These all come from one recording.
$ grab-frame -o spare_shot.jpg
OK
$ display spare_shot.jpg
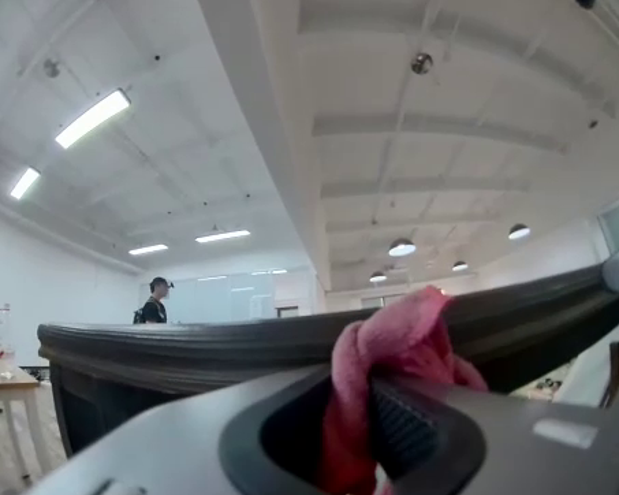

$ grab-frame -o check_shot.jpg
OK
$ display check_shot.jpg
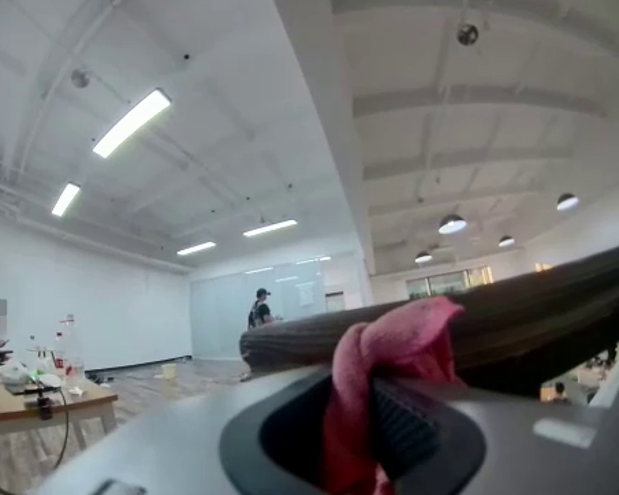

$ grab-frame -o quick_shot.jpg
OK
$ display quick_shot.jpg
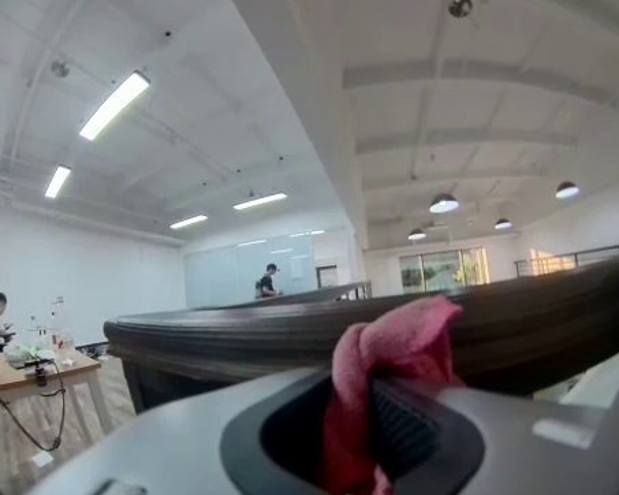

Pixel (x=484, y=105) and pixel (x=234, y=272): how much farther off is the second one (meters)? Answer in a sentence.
With pixel (x=484, y=105) set to zero depth, pixel (x=234, y=272) sits at 2.86 m.
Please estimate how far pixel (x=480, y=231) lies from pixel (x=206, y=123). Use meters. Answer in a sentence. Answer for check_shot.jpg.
The straight-line distance between pixel (x=480, y=231) and pixel (x=206, y=123) is 7.98 m.
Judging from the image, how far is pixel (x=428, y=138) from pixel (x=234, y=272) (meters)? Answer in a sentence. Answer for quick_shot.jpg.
The actual distance between pixel (x=428, y=138) and pixel (x=234, y=272) is close to 5.38 m.
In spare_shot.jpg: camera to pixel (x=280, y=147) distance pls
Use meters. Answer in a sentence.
The estimated depth of pixel (x=280, y=147) from the camera is 1.33 m.
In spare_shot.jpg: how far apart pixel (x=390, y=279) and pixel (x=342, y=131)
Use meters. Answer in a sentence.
A straight line from pixel (x=390, y=279) to pixel (x=342, y=131) would be 5.10 m long.
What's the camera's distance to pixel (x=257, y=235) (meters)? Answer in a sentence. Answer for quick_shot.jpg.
The distance between the lens and pixel (x=257, y=235) is 5.39 m.
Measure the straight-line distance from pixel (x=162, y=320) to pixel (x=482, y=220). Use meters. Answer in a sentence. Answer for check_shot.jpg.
The distance of pixel (x=162, y=320) from pixel (x=482, y=220) is about 10.37 m.
